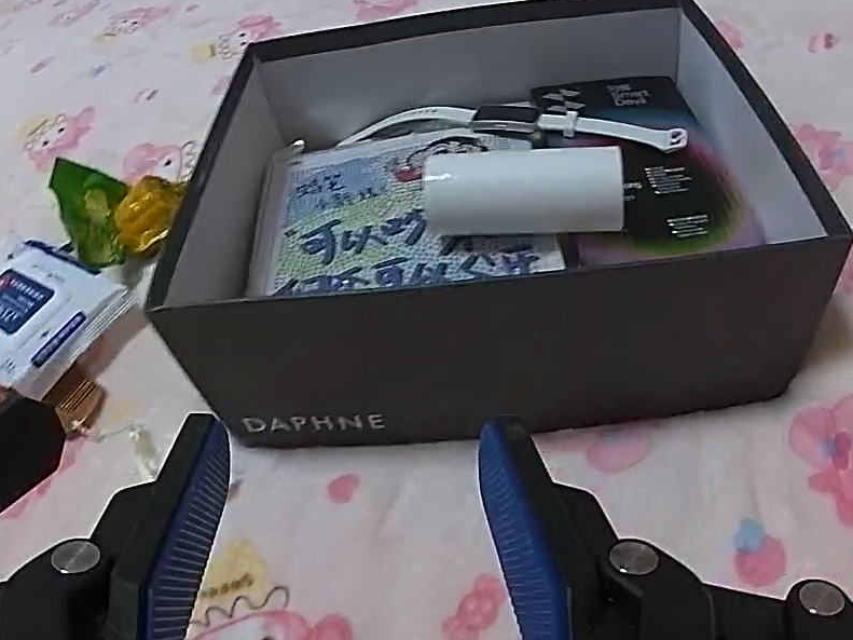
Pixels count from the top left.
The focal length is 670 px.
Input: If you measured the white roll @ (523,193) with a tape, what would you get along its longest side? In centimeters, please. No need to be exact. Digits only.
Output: 11
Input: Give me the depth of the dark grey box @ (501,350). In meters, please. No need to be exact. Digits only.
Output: 0.27
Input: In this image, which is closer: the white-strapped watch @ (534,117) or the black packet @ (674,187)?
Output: black packet
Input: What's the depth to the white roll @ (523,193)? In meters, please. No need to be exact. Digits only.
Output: 0.33
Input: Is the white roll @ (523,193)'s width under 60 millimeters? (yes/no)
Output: yes
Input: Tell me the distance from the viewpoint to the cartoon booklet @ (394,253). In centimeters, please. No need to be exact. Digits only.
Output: 36
